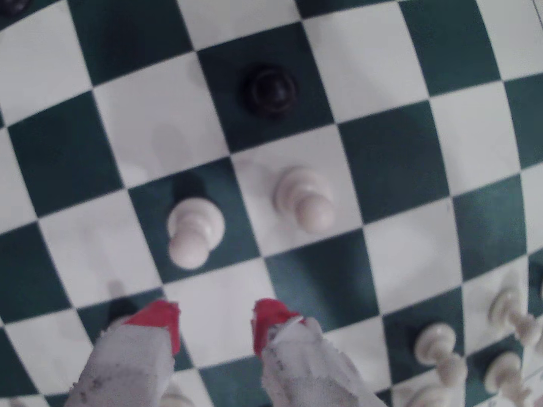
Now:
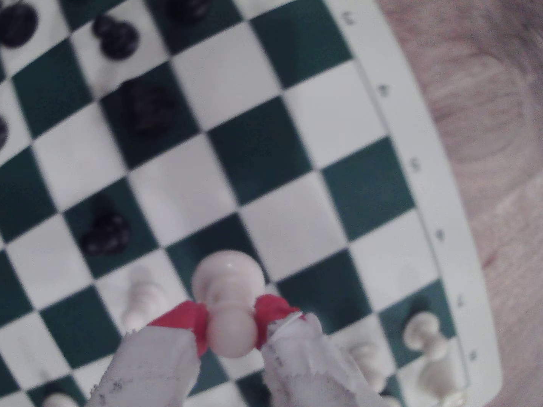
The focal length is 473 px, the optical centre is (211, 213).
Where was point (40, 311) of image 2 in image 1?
[131, 193]
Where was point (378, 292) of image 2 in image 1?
[533, 234]
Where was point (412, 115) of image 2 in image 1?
out of view
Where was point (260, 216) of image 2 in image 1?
[456, 118]
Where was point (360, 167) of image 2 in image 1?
out of view
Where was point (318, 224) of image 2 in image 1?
[504, 144]
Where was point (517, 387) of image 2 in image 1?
out of view
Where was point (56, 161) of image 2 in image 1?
out of view
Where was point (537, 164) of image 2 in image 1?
out of view
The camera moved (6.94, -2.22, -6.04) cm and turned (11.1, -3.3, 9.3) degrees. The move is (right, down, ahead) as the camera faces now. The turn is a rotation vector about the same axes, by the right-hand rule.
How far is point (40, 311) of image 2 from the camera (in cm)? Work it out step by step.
In image 1: (131, 193)
Lens distortion: too large to triangulate
Depth by eye ≈ 21.7 cm
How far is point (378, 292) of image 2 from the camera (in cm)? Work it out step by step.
In image 1: (533, 234)
Lens distortion: too large to triangulate
Depth by eye ≈ 20.1 cm
